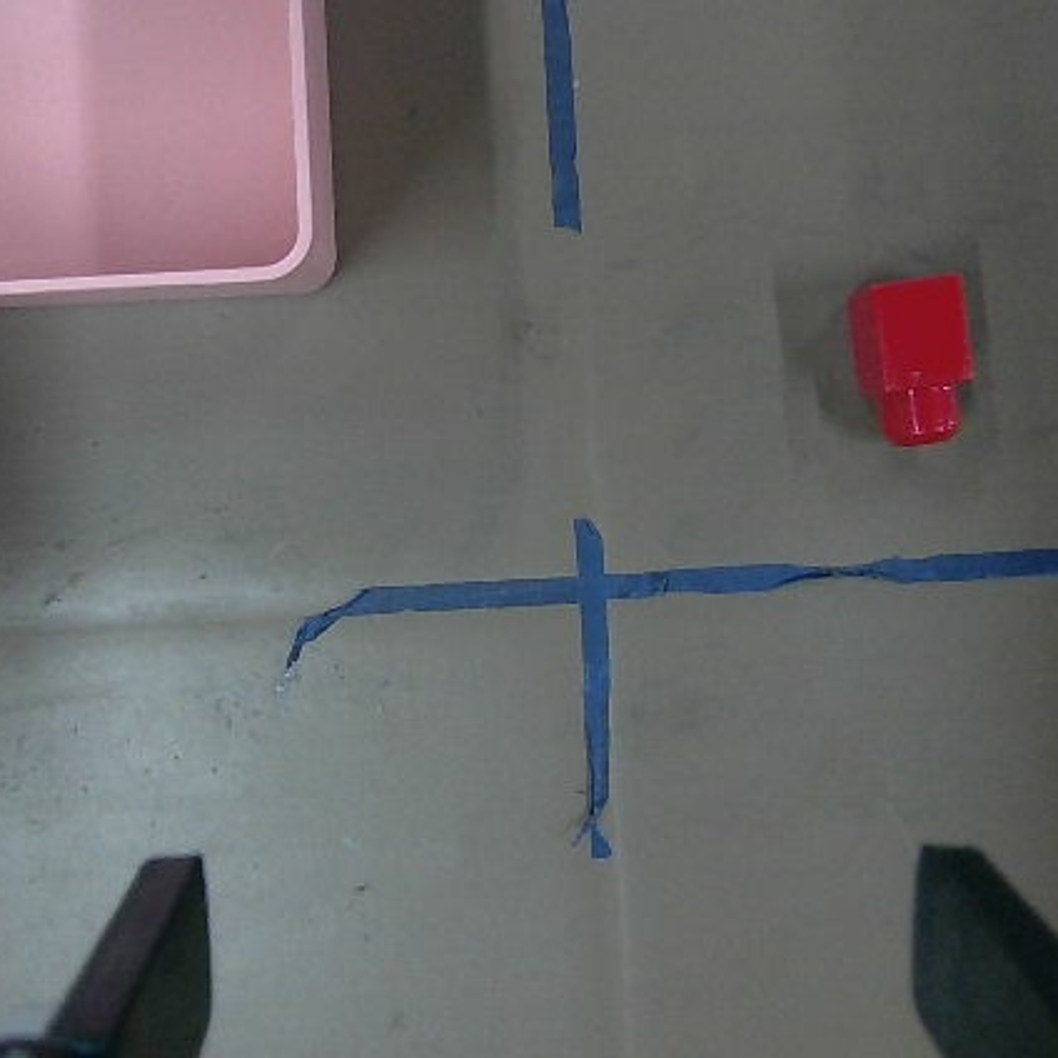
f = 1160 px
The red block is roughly 4.0 cm across.
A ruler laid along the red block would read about 5.6 cm.
